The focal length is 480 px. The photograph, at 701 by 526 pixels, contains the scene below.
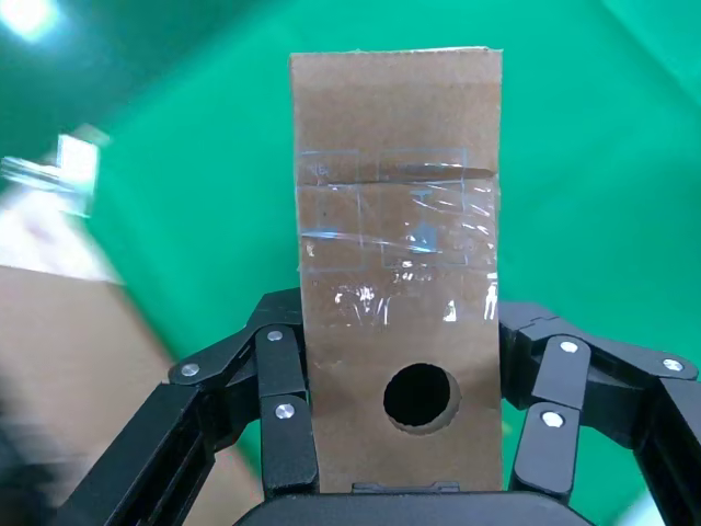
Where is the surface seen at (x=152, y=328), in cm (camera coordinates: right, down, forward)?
(-19.5, 6.4, 46.7)

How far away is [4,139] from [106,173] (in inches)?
4.39

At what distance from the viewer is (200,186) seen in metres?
0.476

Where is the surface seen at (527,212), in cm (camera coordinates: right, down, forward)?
(17.6, -5.1, 47.5)

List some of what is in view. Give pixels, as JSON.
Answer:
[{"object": "box", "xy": [397, 252]}]

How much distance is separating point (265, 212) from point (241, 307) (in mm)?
96

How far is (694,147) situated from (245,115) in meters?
0.455

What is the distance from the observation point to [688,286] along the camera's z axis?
470 mm

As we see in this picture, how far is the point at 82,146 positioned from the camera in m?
0.480

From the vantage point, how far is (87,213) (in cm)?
47.5

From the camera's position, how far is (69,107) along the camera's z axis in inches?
19.00

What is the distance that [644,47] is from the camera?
19.25 inches

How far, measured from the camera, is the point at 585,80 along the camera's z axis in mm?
486

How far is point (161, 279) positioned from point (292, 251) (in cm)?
13.3

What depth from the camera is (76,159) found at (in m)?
0.479
